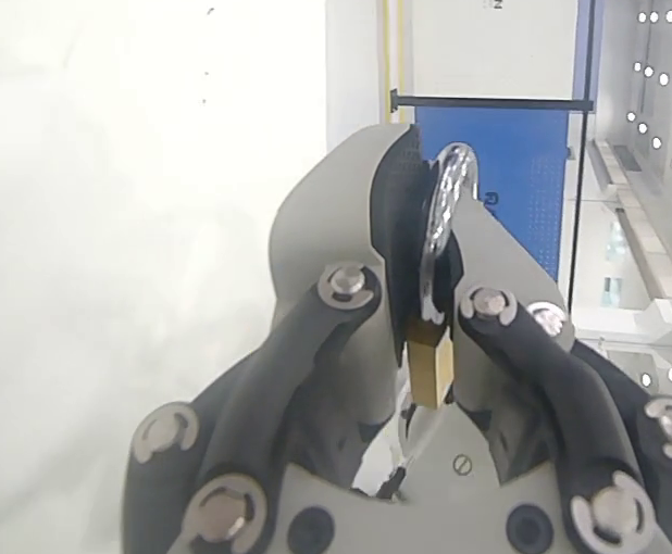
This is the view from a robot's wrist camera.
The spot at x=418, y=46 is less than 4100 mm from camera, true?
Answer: Yes.
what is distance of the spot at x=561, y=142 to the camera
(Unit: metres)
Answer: 2.705 m.
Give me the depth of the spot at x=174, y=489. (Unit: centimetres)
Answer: 8.2 cm.
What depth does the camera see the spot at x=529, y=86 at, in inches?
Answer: 103.8 in.
